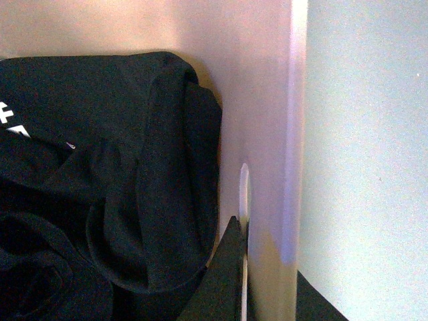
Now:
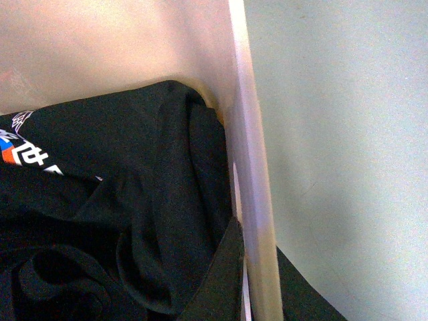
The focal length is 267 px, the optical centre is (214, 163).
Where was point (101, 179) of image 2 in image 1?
[73, 147]
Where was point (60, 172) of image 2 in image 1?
[26, 134]
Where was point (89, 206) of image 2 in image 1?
[57, 174]
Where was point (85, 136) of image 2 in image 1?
[65, 102]
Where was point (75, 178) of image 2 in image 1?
[44, 142]
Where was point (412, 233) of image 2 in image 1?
[351, 242]
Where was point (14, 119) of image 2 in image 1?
out of view
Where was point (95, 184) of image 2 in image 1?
[68, 152]
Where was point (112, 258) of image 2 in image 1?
[75, 230]
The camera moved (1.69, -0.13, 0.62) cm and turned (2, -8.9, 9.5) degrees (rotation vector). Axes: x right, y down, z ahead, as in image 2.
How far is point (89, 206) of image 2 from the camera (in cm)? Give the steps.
Match in image 1: (57, 174)
Lens distortion: small
Without the rotation = (57, 174) rotated by (-2, 8.9, -9.5) degrees = (112, 203)
Shift in x = 112 - 89 = 23 px
Pixels from centre = 112 - 214 = -102 px
Depth = (focal length * move right - pixels from centre * move ahead) / shift = (267 * 1.69 - (-102) * 0.62) / 23 = (451.23 - (-63.24)) / 23 = 514.47 / 23 = 22.4 cm
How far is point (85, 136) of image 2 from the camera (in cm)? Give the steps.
Match in image 1: (65, 102)
Lens distortion: small
Without the rotation = (65, 102) rotated by (-2, 8.9, -9.5) degrees = (109, 136)
Shift in x = 109 - 85 = 24 px
Pixels from centre = 109 - 214 = -105 px
Depth = (focal length * move right - pixels from centre * move ahead) / shift = (267 * 1.69 - (-105) * 0.62) / 24 = (451.23 - (-65.1)) / 24 = 516.33 / 24 = 21.5 cm
